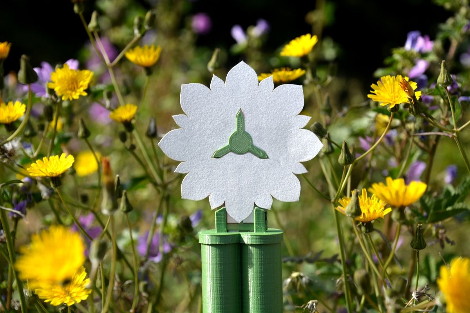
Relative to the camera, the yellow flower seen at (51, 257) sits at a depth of 34.5 centimeters.
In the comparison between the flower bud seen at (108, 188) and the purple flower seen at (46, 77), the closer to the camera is the flower bud.
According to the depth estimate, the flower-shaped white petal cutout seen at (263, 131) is 43.3 centimeters from the camera.
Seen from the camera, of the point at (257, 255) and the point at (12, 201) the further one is the point at (12, 201).
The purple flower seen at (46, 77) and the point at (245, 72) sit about 18.7 centimeters from each other.
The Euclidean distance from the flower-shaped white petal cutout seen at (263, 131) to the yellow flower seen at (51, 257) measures 14.7 centimeters.
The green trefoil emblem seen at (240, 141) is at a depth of 43.2 centimeters.
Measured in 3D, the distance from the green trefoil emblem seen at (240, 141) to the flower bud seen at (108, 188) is 9.1 centimeters.
